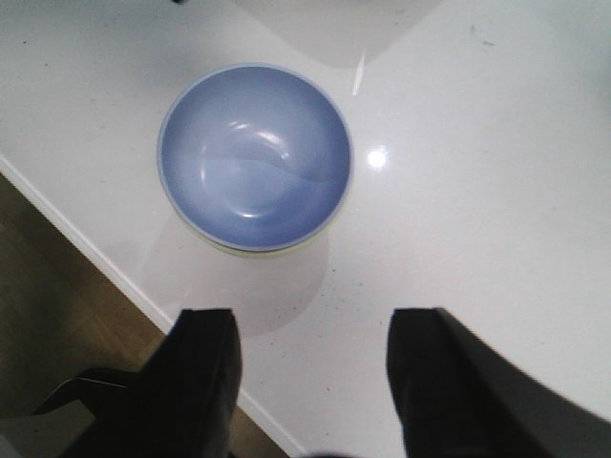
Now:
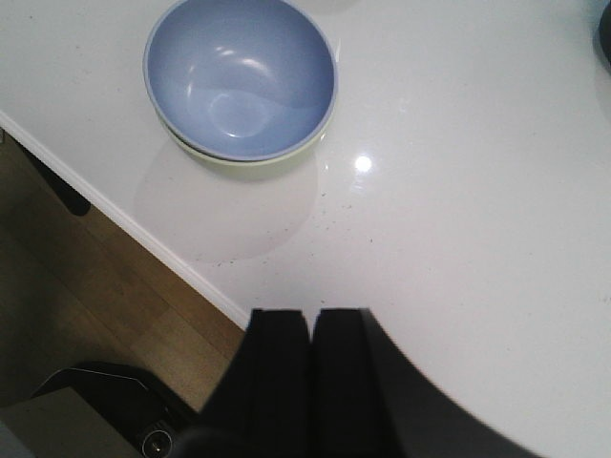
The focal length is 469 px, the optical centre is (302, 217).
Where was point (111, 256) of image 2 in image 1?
hidden
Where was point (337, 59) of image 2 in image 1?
[353, 121]
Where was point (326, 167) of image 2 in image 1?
[338, 240]
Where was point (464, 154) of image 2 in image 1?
[479, 230]
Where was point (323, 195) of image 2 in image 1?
[333, 270]
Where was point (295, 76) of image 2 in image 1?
[310, 149]
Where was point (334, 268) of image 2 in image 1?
[342, 352]
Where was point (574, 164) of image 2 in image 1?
[592, 245]
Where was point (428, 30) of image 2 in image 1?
[447, 90]
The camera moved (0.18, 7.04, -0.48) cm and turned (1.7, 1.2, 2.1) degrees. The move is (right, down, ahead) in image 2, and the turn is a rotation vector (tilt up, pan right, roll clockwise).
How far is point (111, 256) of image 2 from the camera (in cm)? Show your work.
Match in image 1: hidden, so can't triangulate
Estimated depth: about 122.7 cm
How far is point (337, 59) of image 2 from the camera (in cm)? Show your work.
Match in image 1: (353, 121)
Lens distortion: small
With the camera's turn undone = (353, 121) rotated by (-1.7, -1.2, -2.1) degrees = (340, 134)
Parallax in y = 134 - 59 = 75 px
Pixels from centre = 134 - 217 = -83 px
Depth = (focal length * move down - pixels from centre * move ahead) / parallax = (469 * 7.04 - (-83) * (-0.48)) / 75 = (3301.76 - 39.84) / 75 = 3261.92 / 75 = 43.5 cm
